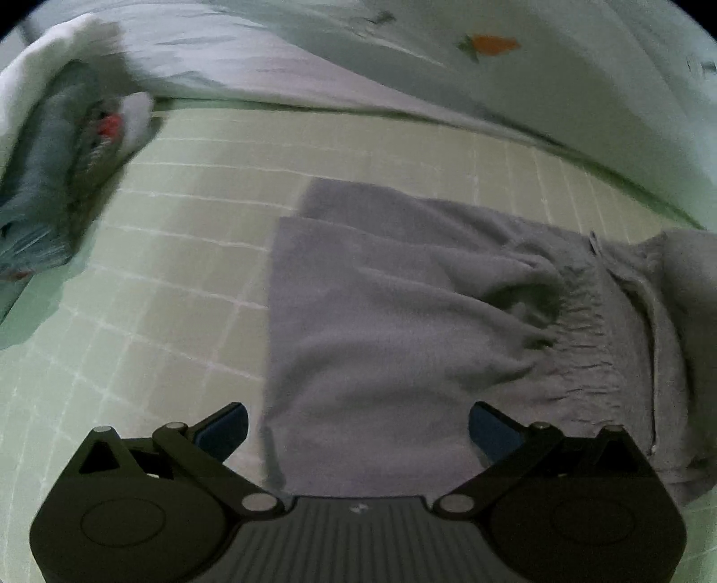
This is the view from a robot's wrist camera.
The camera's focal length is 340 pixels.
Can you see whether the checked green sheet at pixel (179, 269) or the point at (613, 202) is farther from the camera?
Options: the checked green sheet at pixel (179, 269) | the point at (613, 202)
the point at (613, 202)
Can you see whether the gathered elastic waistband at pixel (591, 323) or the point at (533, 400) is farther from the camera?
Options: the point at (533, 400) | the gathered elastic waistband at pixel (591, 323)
the gathered elastic waistband at pixel (591, 323)
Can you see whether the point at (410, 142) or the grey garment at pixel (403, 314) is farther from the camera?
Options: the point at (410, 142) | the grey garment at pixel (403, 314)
the point at (410, 142)
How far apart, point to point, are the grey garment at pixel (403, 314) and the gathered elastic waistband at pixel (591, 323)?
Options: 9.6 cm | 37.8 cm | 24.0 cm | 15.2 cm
15.2 cm
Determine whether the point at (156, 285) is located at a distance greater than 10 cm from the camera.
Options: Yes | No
Yes
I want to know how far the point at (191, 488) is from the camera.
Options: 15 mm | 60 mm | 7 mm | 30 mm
60 mm
